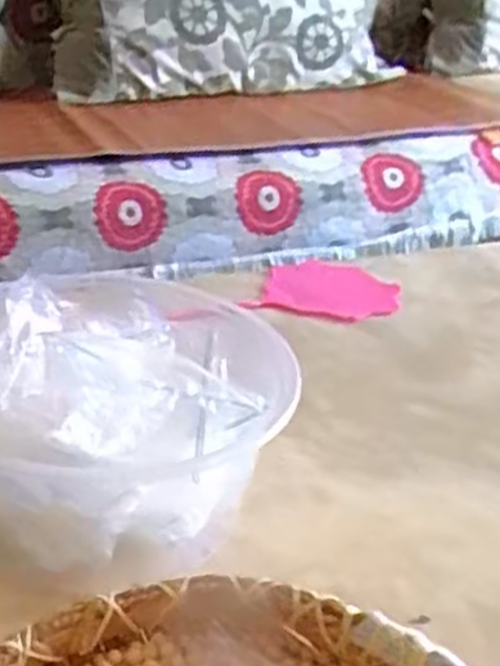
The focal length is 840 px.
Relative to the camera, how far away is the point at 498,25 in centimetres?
203.2

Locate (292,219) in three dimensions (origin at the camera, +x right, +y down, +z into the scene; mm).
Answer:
(66, -182, 1466)

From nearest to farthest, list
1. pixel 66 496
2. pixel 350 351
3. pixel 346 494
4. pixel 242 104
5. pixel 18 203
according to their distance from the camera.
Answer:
1. pixel 66 496
2. pixel 346 494
3. pixel 350 351
4. pixel 18 203
5. pixel 242 104

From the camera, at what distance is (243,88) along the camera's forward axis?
1788 mm

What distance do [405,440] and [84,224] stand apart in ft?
2.839

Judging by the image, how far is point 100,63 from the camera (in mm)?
1683

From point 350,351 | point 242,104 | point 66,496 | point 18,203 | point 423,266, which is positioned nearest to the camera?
point 66,496

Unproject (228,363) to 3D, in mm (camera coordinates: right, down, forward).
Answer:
(-14, 20, 534)

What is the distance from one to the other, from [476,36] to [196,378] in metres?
1.737

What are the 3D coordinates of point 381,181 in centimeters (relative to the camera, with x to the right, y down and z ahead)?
(21.7, -24.8, 153.1)

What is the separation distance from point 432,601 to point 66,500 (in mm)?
219

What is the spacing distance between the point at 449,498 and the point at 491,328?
260 millimetres

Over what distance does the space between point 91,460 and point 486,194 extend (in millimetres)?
1296

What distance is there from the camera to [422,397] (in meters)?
0.669

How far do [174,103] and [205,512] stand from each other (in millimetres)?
1389

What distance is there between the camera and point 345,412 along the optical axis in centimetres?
65.0

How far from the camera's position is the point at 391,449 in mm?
599

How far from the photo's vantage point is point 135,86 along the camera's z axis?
171.4cm

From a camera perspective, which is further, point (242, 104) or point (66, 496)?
point (242, 104)

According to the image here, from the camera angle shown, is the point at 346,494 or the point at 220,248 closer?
the point at 346,494

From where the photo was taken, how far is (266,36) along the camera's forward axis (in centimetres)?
175.3

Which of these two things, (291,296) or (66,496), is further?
(291,296)

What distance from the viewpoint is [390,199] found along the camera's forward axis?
154.8 cm
